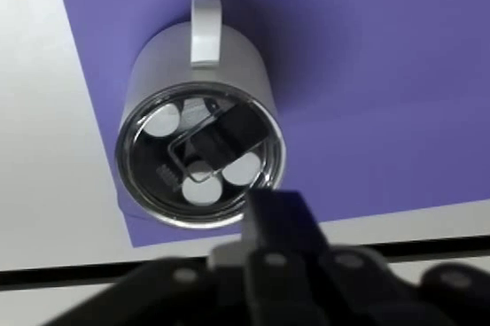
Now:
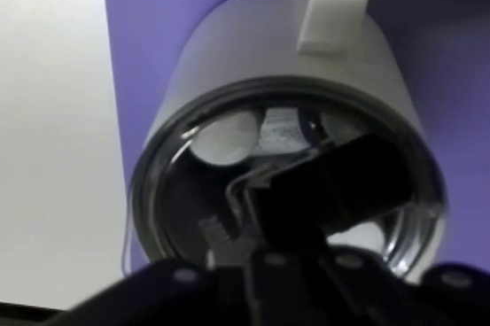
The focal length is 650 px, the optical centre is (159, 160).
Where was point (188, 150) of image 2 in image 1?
[142, 130]
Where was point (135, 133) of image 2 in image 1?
[109, 127]
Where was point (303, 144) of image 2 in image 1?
[207, 115]
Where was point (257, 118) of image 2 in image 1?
[178, 106]
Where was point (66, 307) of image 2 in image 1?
[83, 263]
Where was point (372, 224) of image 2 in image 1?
[252, 153]
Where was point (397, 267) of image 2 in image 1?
[268, 173]
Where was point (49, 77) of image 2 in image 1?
[47, 104]
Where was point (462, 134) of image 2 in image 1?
[315, 94]
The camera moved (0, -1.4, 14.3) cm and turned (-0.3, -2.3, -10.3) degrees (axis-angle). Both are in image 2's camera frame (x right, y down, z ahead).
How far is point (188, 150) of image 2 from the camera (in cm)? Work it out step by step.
Match in image 1: (142, 130)
Lens distortion: small
Without the rotation = (142, 130) rotated by (0.3, 2.3, 10.3) degrees = (174, 126)
Parallax in y = 126 - 150 = -24 px
Pixels from centre = 126 - 160 = -34 px
Depth = (focal length * move down - pixels from centre * move ahead) / parallax = (650 * (-1.4) - (-34) * 14.3) / (-24) = (-910 - (-486.2)) / (-24) = -423.8 / (-24) = 17.7 cm
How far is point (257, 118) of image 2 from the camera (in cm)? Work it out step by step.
Match in image 1: (178, 106)
Lens distortion: small
Without the rotation = (178, 106) rotated by (0.3, 2.3, 10.3) degrees = (214, 109)
Parallax in x = 214 - 257 = -43 px
Pixels from centre = 214 - 159 = 55 px
Depth = (focal length * move right - pixels from centre * move ahead) / parallax = (650 * 0 - 55 * 14.3) / (-43) = (0 - 786.5) / (-43) = -786.5 / (-43) = 18.3 cm
